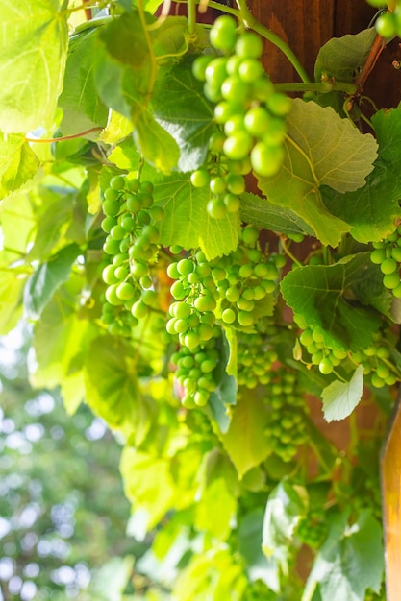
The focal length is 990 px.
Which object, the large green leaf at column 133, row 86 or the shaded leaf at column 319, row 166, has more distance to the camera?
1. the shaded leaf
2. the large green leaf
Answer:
1.
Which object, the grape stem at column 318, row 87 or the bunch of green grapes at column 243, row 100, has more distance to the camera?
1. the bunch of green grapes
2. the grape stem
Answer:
2.
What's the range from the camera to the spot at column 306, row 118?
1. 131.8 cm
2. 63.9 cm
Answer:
2.
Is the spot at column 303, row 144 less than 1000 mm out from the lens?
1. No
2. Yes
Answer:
2.
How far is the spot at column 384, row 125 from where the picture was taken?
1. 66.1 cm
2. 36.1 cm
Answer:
1.
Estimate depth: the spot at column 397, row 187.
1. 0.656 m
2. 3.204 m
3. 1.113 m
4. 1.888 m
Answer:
1.
